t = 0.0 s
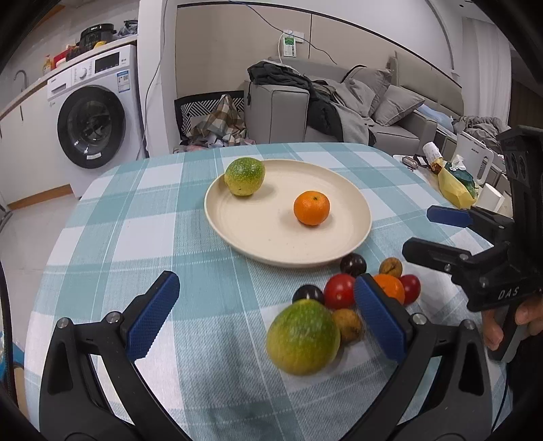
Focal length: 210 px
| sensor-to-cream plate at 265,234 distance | 22.4cm |
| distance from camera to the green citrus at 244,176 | 24.7cm |
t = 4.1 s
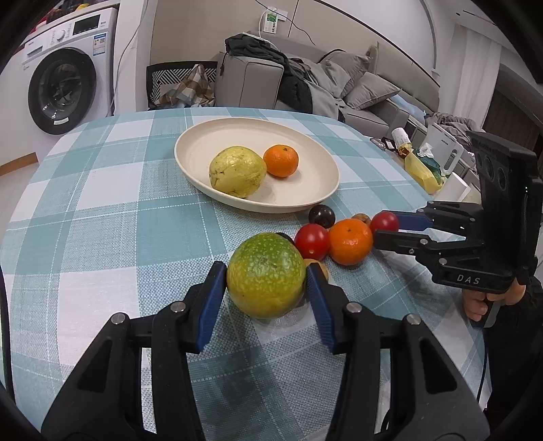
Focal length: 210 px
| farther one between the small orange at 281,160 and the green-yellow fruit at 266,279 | the small orange |
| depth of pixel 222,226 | 17.9cm |
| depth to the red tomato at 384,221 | 16.9cm |
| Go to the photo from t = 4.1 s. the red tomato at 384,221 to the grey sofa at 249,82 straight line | 86.4cm |
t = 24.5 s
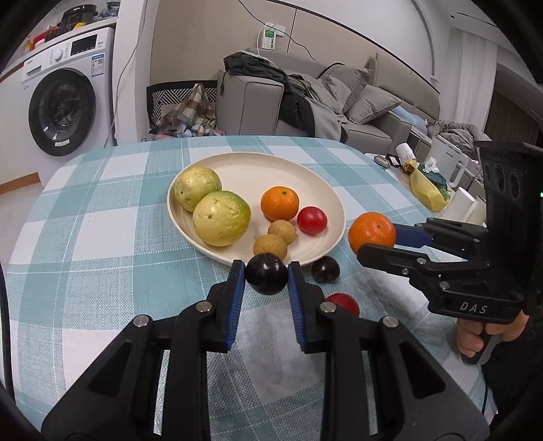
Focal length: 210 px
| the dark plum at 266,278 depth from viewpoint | 11.3cm |
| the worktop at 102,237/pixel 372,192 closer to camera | the worktop at 102,237 |
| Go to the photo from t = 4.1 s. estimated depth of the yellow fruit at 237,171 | 17.3cm |
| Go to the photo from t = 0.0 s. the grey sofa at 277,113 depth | 85.3cm |
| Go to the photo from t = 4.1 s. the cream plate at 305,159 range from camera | 28.5cm |
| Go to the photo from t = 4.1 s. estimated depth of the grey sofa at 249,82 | 78.5cm |
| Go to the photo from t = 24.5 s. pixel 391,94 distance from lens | 119.7cm |
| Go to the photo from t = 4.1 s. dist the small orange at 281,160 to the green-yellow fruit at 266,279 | 15.0cm |
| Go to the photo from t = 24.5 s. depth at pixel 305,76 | 113.9cm |
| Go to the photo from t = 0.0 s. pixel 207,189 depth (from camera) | 29.5cm |
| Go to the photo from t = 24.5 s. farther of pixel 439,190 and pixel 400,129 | pixel 400,129 |
